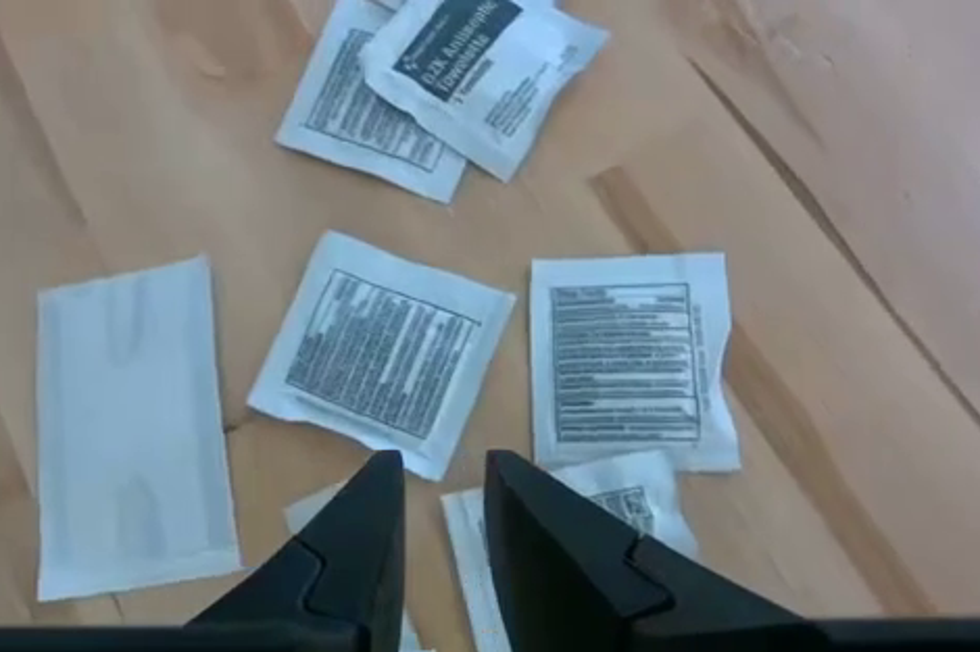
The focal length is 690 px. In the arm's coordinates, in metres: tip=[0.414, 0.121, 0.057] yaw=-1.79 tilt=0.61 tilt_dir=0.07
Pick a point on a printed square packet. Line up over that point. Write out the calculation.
Printed square packet: pixel (395, 355)
Spot straight below the gripper: (487, 504)
Offset right in the picture ≈ -0.023 m
Offset up in the picture ≈ 0.038 m
Picture right, in the arm's axes = (cos(yaw), sin(yaw)) = (cos(-1.79), sin(-1.79)) = (-0.217, -0.976)
Picture up, in the arm's axes = (-sin(yaw), cos(yaw)) = (0.976, -0.217)
Move = offset right * picture right + offset up * picture up = -0.023 * (-0.217, -0.976) + 0.038 * (0.976, -0.217) = (0.042, 0.014) m
New position = tip + move = (0.414, 0.121) + (0.042, 0.014) = (0.456, 0.135) m
Distance to move = sqrt(0.042^2 + 0.014^2) = 0.044 m
Lined up before the move (within 0.02 m)? 0.044 >= 0.02, so no
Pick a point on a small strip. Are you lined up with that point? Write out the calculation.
Small strip: pixel (466, 573)
Spot straight below the gripper: (487, 504)
Offset right in the picture ≈ -0.005 m
Offset up in the picture ≈ -0.018 m
Picture right, in the arm's axes = (cos(yaw), sin(yaw)) = (cos(-1.79), sin(-1.79)) = (-0.217, -0.976)
Picture up, in the arm's axes = (-sin(yaw), cos(yaw)) = (0.976, -0.217)
Move = offset right * picture right + offset up * picture up = -0.005 * (-0.217, -0.976) + (-0.018) * (0.976, -0.217) = (-0.016, 0.009) m
New position = tip + move = (0.414, 0.121) + (-0.016, 0.009) = (0.398, 0.130) m
Distance to move = sqrt((-0.016)^2 + 0.009^2) = 0.018 m
Lined up (within 0.02 m)? 0.018 < 0.02, so yes
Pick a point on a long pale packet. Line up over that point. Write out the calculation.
Long pale packet: pixel (132, 425)
Spot straight below the gripper: (487, 504)
Offset right in the picture ≈ -0.096 m
Offset up in the picture ≈ 0.021 m
Picture right, in the arm's axes = (cos(yaw), sin(yaw)) = (cos(-1.79), sin(-1.79)) = (-0.217, -0.976)
Picture up, in the arm's axes = (-sin(yaw), cos(yaw)) = (0.976, -0.217)
Move = offset right * picture right + offset up * picture up = -0.096 * (-0.217, -0.976) + 0.021 * (0.976, -0.217) = (0.041, 0.089) m
New position = tip + move = (0.414, 0.121) + (0.041, 0.089) = (0.455, 0.210) m
Distance to move = sqrt(0.041^2 + 0.089^2) = 0.098 m
Lined up before the move (within 0.02 m)? 0.098 >= 0.02, so no
